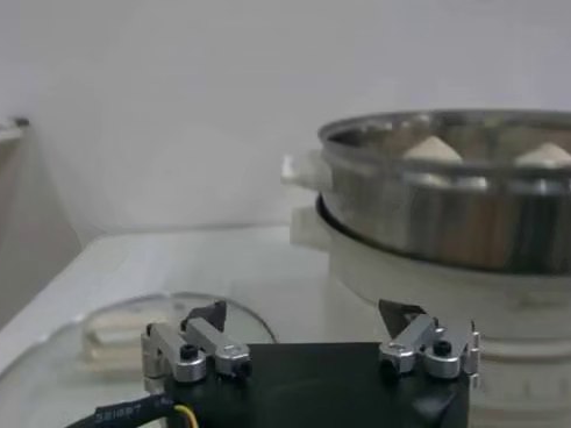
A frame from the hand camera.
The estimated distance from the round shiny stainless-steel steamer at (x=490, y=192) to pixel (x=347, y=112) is 18.2 inches.
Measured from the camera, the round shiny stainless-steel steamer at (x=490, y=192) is 9.2 inches away.
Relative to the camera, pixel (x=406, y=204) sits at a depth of 10.4 inches.
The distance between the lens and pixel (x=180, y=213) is 28.3 inches.
